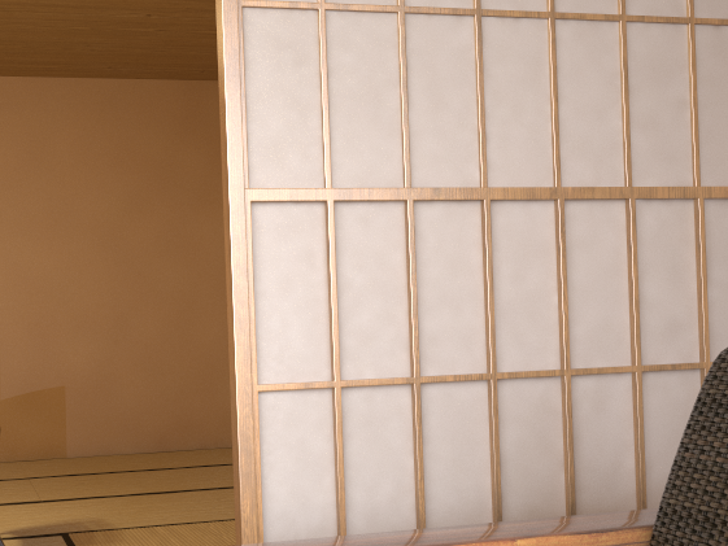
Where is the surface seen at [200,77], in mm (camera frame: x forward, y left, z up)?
(7711, 1097, 1311)

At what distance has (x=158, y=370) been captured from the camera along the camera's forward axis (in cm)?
760

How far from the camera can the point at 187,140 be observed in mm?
7756

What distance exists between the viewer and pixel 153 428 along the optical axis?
7563 mm

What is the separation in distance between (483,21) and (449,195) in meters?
1.45

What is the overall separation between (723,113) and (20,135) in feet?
16.6

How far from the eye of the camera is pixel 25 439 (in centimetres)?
726

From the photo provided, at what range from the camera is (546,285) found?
2779 millimetres

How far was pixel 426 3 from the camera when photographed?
3.00 meters

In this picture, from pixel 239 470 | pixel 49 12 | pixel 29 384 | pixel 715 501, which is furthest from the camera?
pixel 29 384

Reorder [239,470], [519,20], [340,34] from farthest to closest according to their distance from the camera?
[519,20], [340,34], [239,470]

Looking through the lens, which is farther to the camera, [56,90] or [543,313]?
[56,90]

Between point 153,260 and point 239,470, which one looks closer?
point 239,470

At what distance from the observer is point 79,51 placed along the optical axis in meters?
6.83

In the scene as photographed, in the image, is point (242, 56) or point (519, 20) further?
point (519, 20)

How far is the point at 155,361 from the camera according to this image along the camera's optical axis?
7592 mm

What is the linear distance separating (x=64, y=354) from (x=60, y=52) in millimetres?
1941

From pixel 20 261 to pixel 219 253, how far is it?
1335 millimetres

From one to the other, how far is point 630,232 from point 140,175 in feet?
19.7

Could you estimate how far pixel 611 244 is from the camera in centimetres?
319

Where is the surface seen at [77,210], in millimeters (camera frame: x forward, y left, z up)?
(7469, 1886, 413)

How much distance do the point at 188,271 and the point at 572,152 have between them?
15.5 ft

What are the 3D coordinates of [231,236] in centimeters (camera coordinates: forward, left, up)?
(173, 20, 5)
